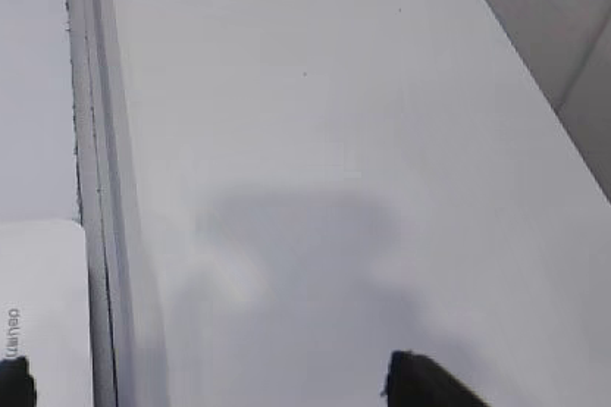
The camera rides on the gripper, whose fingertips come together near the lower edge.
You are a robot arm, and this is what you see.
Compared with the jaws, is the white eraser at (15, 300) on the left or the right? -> Left
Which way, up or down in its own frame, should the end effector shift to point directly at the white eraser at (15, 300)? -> Down
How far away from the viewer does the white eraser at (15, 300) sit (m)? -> 0.309 m
